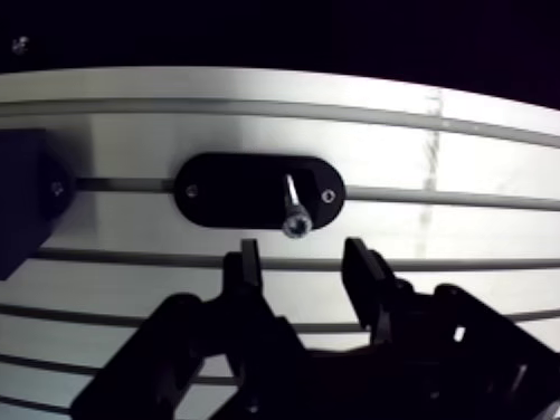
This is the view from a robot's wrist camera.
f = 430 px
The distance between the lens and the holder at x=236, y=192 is 0.254 m.
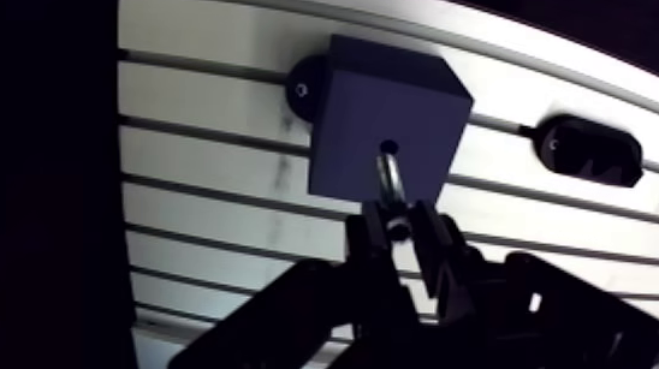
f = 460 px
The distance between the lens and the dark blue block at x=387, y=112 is 0.231 m.
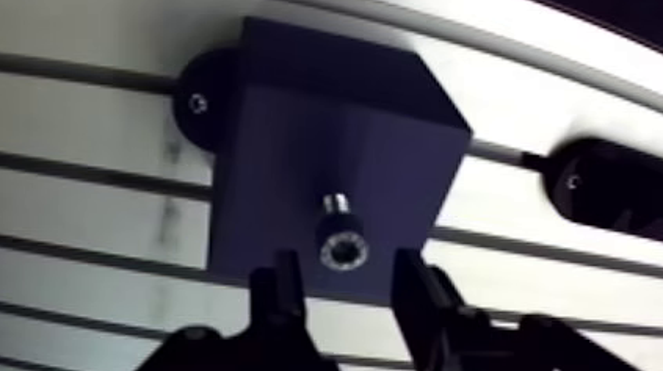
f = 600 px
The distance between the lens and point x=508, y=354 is 0.118 m.
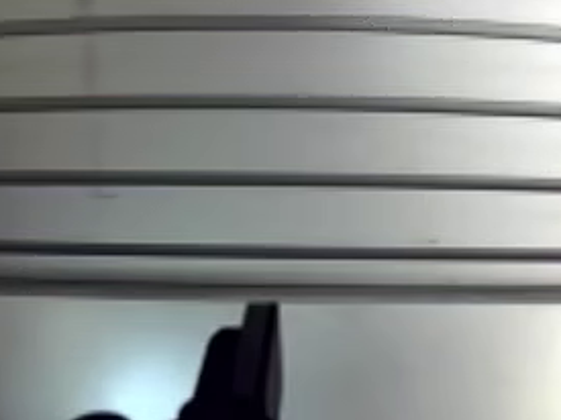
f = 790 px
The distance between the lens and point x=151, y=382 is 0.543 m.
